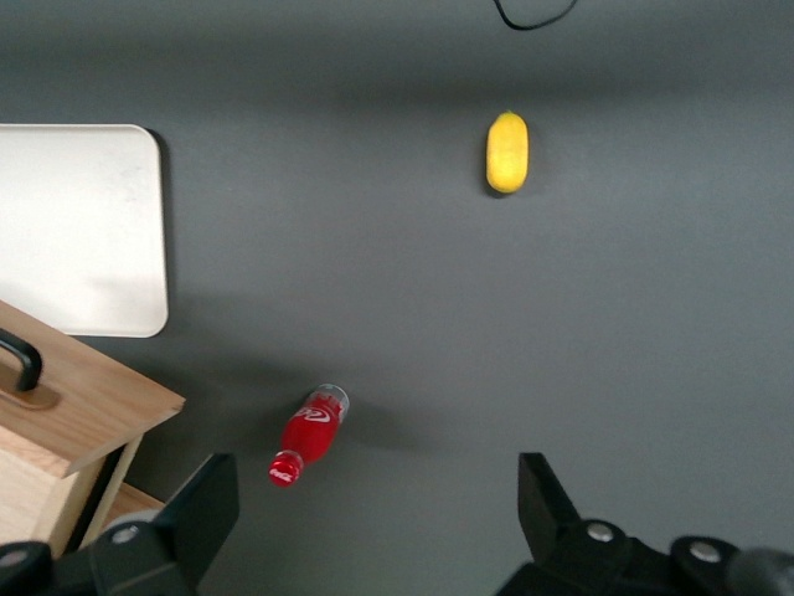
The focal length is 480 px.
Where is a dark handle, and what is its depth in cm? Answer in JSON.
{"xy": [17, 347], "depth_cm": 35.1}
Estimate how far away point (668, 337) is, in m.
0.593
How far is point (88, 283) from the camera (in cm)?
62.5
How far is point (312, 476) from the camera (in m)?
0.647
